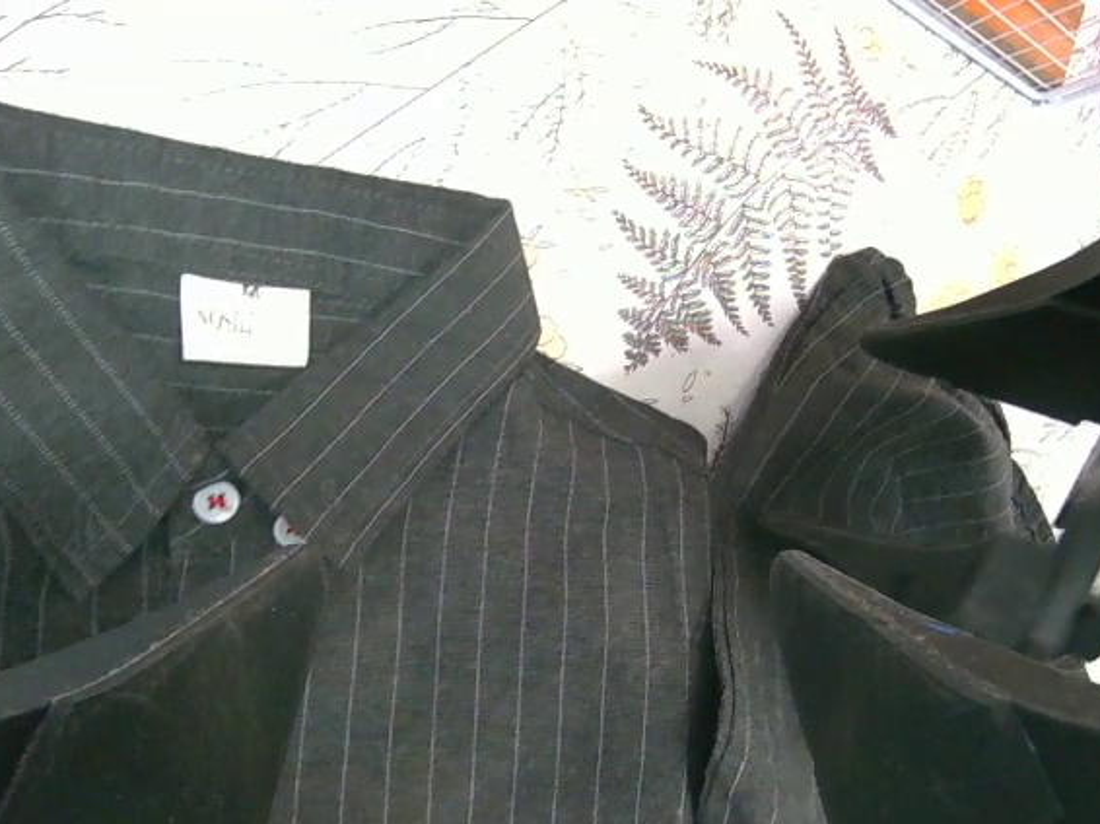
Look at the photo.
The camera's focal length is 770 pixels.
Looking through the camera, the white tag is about 0.210 m away.
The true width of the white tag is 0.022 m.
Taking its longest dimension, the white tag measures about 0.034 m.
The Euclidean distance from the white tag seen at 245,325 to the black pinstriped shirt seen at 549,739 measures 0.142 m.
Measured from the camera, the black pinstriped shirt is 0.213 m away.
